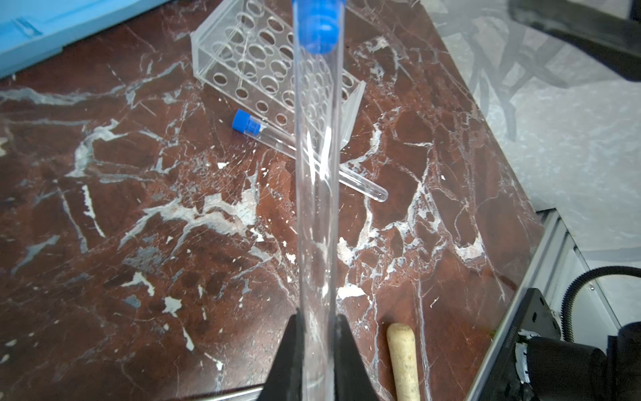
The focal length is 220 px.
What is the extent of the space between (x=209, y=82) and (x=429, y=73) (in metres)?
0.334

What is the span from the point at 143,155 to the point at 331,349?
0.541 ft

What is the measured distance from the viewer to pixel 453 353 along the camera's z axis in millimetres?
232

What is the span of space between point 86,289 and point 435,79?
45.8 cm

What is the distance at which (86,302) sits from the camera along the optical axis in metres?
0.124

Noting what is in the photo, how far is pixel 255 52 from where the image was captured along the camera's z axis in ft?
0.592

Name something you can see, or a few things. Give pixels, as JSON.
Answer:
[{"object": "clear blue-capped test tube", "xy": [317, 174]}]

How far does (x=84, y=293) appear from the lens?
4.90 inches

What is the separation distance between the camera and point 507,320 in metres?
0.283

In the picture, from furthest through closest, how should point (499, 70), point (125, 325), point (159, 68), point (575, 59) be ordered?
1. point (499, 70)
2. point (575, 59)
3. point (159, 68)
4. point (125, 325)

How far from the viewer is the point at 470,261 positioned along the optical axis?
0.283m

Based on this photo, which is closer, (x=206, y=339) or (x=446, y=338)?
(x=206, y=339)

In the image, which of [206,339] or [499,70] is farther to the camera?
[499,70]

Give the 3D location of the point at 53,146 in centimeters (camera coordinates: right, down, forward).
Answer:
(-15.9, -2.9, 13.4)

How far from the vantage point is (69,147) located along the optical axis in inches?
5.41

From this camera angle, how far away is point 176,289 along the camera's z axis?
0.143 metres

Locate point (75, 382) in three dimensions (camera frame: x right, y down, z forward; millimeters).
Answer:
(-125, 87, 115)

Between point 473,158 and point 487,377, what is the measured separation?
0.270 metres
